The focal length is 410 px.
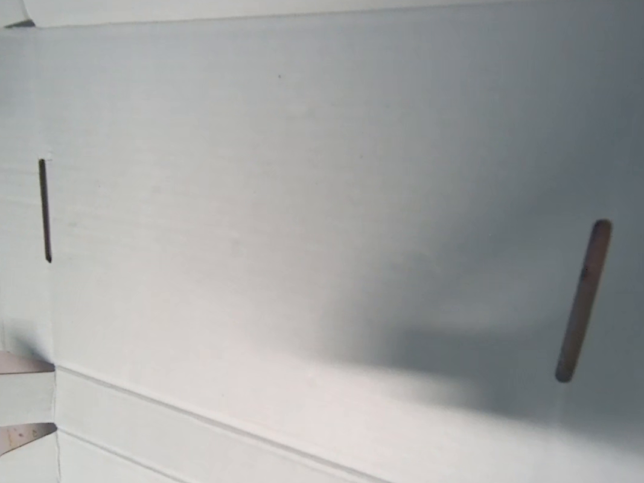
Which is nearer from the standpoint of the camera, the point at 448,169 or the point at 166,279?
the point at 448,169

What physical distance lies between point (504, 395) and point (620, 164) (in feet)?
0.20

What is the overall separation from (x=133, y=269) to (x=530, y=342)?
0.461 ft

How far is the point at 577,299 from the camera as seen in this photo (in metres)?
0.11

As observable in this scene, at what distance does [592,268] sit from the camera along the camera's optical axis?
0.10 meters

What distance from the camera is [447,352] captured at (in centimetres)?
11.9

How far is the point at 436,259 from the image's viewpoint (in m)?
0.12

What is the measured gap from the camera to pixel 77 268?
0.17 meters

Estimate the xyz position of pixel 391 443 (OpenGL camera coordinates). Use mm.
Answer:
(23, -62, -126)

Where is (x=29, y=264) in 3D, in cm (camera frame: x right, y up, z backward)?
(-13.1, -1.0, -18.1)

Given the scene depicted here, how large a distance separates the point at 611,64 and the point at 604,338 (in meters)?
0.06

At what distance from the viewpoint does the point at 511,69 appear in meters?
0.11

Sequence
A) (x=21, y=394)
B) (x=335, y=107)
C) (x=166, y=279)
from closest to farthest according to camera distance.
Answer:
(x=335, y=107) → (x=166, y=279) → (x=21, y=394)

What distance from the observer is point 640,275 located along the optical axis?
102 millimetres

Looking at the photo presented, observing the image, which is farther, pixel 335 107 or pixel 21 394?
pixel 21 394

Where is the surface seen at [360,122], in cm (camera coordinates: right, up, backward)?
(1.1, 3.1, -12.5)

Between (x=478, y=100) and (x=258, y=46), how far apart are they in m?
0.07

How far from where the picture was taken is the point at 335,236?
0.424 ft

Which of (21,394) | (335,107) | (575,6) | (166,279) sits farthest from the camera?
(21,394)

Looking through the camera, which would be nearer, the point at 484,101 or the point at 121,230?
the point at 484,101

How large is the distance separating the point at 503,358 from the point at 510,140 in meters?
0.06

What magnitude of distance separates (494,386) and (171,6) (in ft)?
0.49

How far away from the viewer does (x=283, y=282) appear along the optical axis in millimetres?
136
